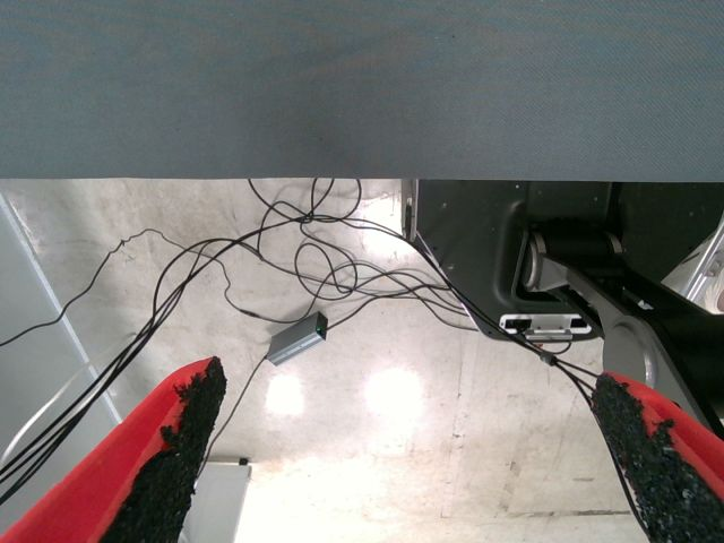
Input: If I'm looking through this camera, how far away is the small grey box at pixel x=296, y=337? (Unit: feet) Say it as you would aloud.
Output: five feet
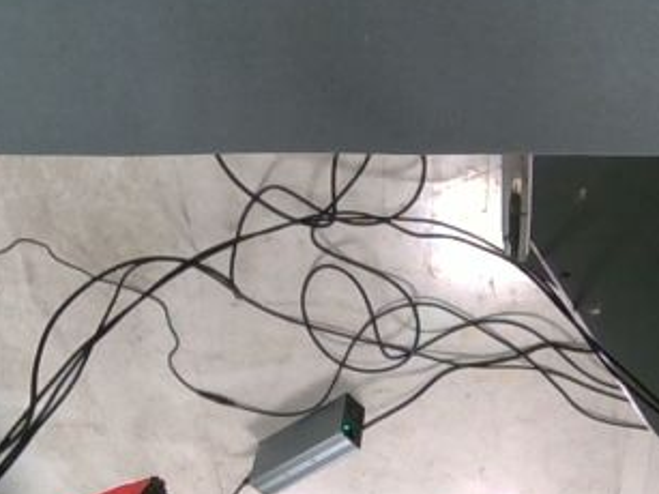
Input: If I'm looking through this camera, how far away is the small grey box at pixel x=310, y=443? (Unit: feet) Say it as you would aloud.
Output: five feet
